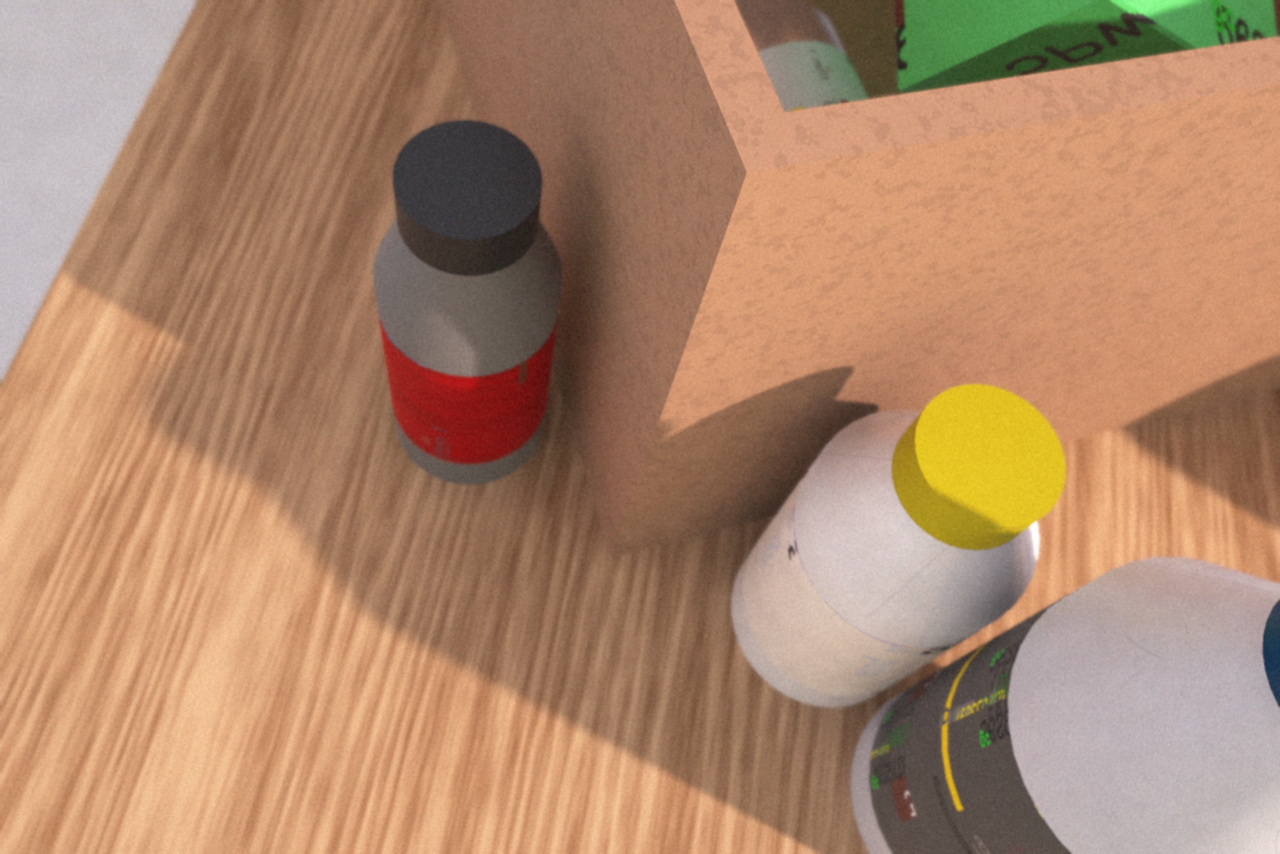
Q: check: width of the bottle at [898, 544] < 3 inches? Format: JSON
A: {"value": true}
